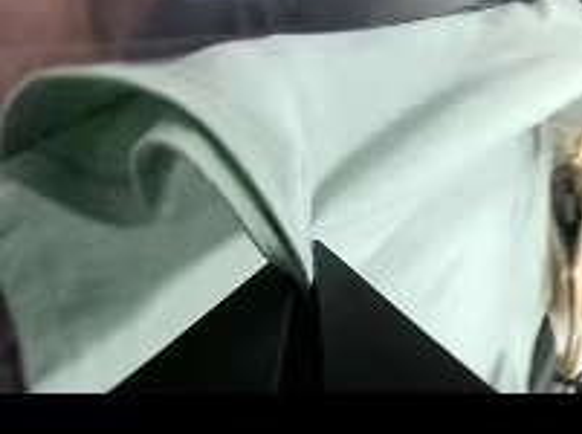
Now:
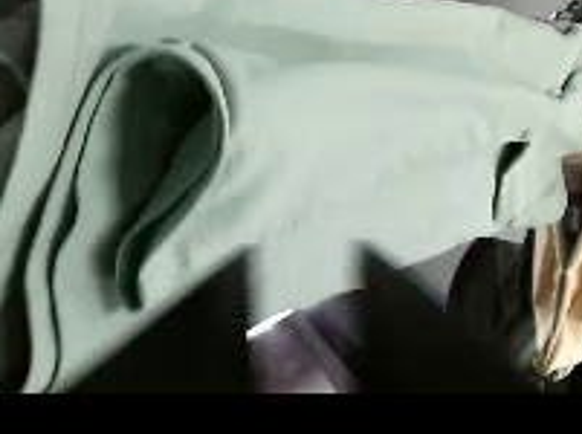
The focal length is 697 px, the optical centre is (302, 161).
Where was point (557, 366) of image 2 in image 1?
out of view
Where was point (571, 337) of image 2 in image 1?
out of view
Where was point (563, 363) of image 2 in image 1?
out of view
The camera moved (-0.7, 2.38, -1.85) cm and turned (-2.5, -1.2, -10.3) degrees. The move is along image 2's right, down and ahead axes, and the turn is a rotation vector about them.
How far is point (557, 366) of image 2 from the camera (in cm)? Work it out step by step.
In image 1: out of view, so can't triangulate
Estimated depth ≈ 109.4 cm
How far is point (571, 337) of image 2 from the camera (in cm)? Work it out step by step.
In image 1: out of view, so can't triangulate
Estimated depth ≈ 107.4 cm
